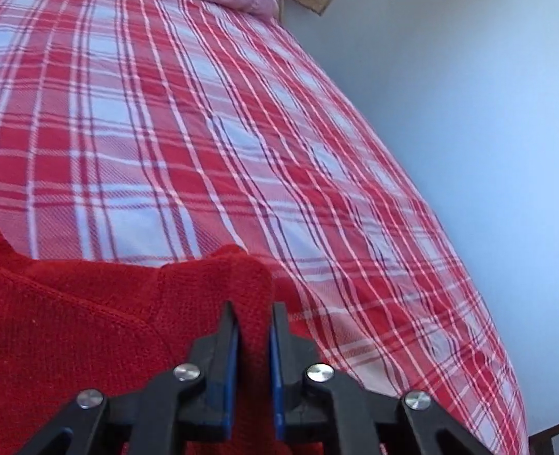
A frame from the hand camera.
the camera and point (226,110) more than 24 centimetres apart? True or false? True
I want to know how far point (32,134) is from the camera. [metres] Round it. 0.21 metres
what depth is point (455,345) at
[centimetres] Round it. 40 centimetres
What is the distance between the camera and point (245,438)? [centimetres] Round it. 9 centimetres
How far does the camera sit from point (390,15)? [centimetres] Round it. 157 centimetres
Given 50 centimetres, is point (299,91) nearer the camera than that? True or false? False
